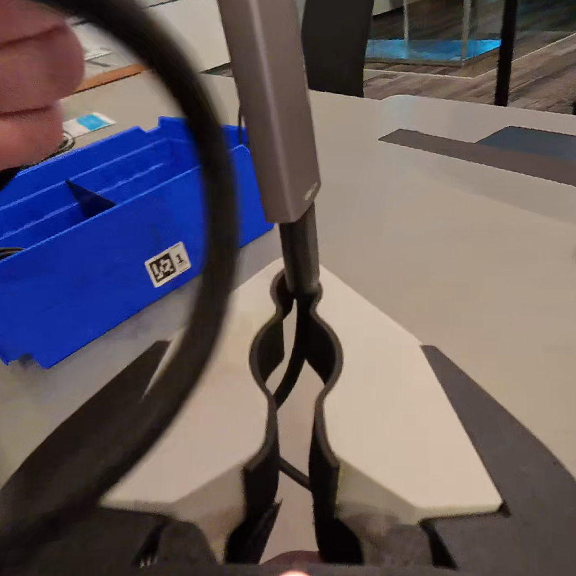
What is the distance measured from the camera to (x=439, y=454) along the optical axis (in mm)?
70

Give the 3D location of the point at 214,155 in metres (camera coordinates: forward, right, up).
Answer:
(0.066, -0.011, 0.020)

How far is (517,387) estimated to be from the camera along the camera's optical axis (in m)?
0.261

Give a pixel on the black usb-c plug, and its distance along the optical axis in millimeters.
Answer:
[299,252], 104 millimeters

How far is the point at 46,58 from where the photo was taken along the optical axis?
0.118 meters

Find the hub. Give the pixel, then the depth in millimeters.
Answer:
[257, 41], 77 millimeters

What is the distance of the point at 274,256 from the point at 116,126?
80.8cm

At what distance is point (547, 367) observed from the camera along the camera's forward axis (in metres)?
0.268

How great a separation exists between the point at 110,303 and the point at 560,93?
3.051 meters

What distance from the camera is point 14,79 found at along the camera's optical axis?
4.50 inches

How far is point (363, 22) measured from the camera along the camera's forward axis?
3.507 ft

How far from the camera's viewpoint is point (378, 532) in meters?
0.068

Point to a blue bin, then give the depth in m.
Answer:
(79, 286), 0.347 m

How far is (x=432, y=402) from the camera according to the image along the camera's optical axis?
3.13 inches

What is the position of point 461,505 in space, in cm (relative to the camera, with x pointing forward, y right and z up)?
(6.2, 2.6, -3.2)
